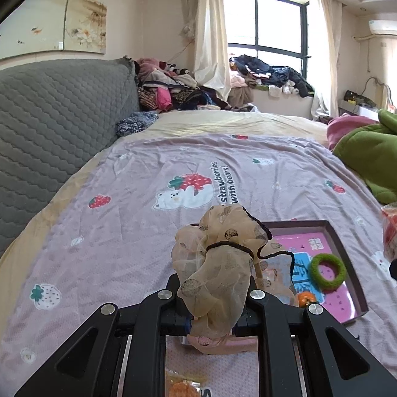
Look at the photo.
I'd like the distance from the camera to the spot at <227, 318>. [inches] 2.6
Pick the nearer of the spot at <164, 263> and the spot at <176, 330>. spot at <176, 330>
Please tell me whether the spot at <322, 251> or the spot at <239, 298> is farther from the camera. spot at <322, 251>
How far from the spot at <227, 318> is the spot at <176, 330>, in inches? 0.9
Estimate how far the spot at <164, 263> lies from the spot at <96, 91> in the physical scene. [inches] 41.8
